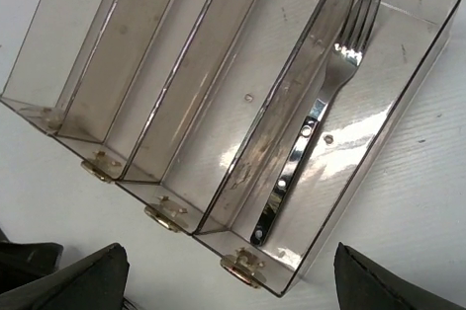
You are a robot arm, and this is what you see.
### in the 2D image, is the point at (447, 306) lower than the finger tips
yes

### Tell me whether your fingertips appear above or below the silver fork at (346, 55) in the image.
below

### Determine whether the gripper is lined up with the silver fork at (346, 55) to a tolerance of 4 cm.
no

